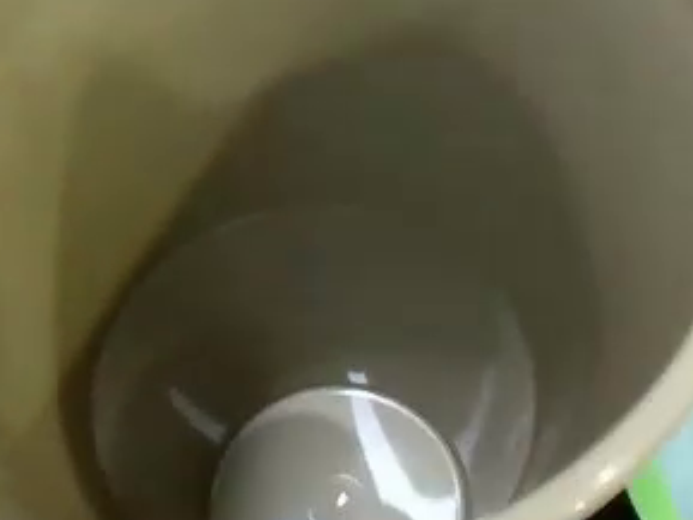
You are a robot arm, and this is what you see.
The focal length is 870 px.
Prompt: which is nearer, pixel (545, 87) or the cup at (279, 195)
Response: Pixel (545, 87).

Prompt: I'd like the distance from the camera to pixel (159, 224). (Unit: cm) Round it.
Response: Approximately 14 centimetres.

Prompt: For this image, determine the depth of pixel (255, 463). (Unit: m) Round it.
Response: Approximately 0.17 metres.

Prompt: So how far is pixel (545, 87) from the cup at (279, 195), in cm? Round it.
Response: Approximately 5 centimetres.

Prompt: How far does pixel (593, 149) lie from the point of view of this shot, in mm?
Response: Approximately 117 millimetres.

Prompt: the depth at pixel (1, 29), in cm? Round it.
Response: Approximately 10 centimetres.

